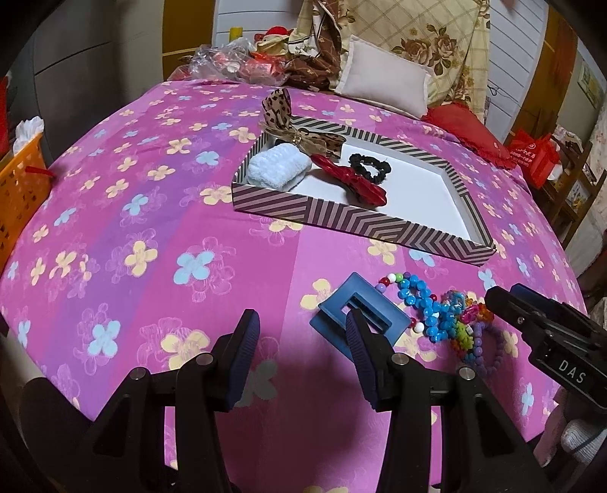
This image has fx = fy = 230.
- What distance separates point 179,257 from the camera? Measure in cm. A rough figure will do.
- 20 cm.
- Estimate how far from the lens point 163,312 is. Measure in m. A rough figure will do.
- 0.16 m.
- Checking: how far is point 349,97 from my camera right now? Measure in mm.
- 770 mm.
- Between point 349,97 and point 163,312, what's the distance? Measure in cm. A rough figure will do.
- 96 cm.
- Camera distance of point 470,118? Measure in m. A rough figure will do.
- 0.65 m.
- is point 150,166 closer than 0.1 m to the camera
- No.
